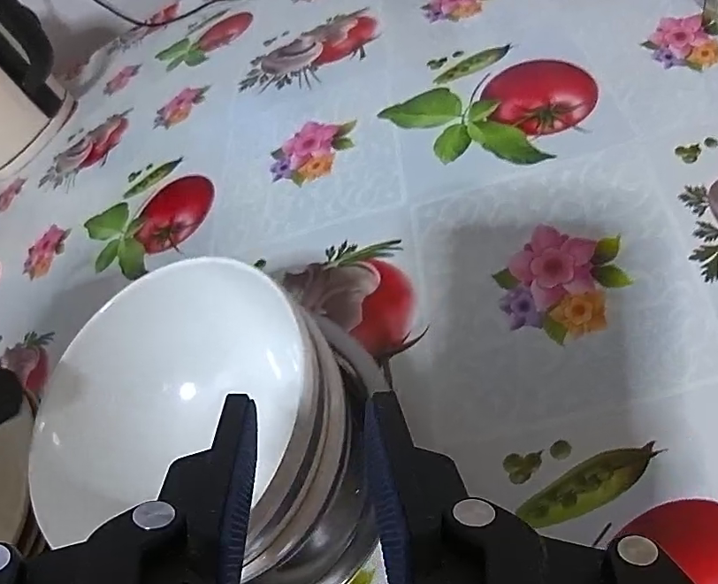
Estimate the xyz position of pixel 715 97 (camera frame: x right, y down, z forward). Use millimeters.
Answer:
(193, -99, 231)

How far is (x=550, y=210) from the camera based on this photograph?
0.790 ft

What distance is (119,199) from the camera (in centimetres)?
39.0

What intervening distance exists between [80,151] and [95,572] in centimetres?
50.8

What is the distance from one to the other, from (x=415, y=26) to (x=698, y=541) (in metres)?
0.36

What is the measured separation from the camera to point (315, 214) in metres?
0.30

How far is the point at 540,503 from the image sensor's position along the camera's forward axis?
0.584 ft

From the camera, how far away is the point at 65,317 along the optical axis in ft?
1.11

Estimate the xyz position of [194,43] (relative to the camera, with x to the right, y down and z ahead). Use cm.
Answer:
(-16.9, -26.1, 51.2)

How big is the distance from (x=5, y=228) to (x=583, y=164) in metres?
0.51

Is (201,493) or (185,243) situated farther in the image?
(185,243)

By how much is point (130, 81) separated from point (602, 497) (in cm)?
57.5

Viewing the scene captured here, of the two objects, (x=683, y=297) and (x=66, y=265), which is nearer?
(x=683, y=297)

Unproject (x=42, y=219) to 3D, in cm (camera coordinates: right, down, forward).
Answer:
(-28.6, -6.4, 43.2)

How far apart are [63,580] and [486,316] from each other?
19.3 centimetres

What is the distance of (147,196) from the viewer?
1.237ft

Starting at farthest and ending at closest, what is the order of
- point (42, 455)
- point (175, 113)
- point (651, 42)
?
point (175, 113), point (651, 42), point (42, 455)

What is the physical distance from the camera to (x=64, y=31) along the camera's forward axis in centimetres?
65.5

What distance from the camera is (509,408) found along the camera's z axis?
0.20 meters

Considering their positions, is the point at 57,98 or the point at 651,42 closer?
the point at 651,42

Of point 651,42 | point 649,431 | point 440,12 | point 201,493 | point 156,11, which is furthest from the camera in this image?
point 156,11

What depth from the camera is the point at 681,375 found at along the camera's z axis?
0.18 meters

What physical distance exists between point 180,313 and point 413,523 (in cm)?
12.4
